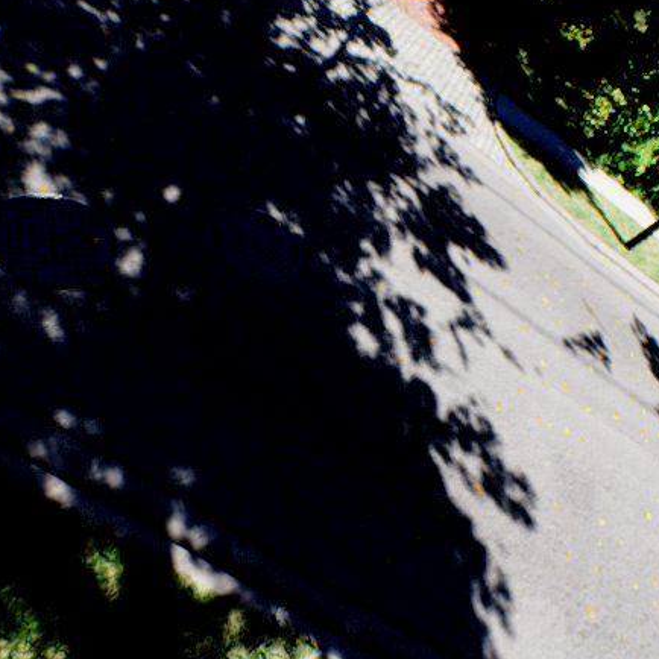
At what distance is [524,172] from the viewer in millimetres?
10164

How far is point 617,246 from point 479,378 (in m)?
6.06

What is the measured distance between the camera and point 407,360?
6007 mm

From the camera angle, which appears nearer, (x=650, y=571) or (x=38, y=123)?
(x=38, y=123)

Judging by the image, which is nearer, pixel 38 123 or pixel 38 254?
pixel 38 254

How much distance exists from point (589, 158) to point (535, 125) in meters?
1.62

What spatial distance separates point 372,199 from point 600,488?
16.8ft

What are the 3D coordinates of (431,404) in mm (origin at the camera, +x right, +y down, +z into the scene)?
(1232, 924, 5798)

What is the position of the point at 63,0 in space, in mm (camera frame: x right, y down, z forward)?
(-3487, -4261, 6699)

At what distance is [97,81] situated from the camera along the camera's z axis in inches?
244

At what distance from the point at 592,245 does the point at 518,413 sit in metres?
5.39

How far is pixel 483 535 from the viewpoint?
5.13m

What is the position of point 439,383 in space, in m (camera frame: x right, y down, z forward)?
(1.37, 0.70, 6.04)

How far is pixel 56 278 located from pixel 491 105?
10.0 m

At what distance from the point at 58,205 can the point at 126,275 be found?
39.4 inches

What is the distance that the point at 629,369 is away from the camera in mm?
8220

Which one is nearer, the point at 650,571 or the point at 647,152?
the point at 650,571

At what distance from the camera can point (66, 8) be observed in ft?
21.8

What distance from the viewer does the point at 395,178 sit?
804 cm

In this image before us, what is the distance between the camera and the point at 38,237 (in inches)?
185

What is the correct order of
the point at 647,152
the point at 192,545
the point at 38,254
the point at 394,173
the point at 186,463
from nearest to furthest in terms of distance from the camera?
the point at 192,545 → the point at 186,463 → the point at 38,254 → the point at 394,173 → the point at 647,152

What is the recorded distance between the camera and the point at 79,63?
245 inches

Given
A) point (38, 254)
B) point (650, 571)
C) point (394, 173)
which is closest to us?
point (38, 254)
